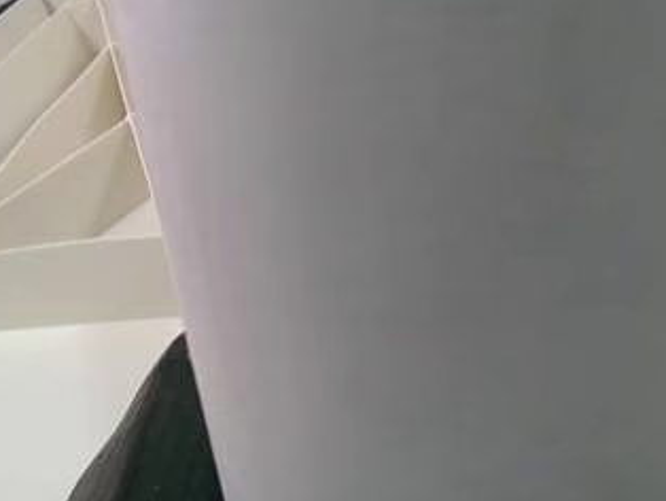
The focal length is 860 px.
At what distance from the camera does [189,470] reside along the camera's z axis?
0.212 feet

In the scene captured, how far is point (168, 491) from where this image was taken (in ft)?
0.208

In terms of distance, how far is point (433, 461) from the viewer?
0.052 metres

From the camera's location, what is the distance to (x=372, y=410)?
5.2 centimetres

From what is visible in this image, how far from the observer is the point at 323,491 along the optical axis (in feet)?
0.177

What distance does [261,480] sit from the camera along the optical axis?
56 mm

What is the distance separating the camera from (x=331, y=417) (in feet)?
0.173

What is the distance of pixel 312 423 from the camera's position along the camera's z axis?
0.053 meters
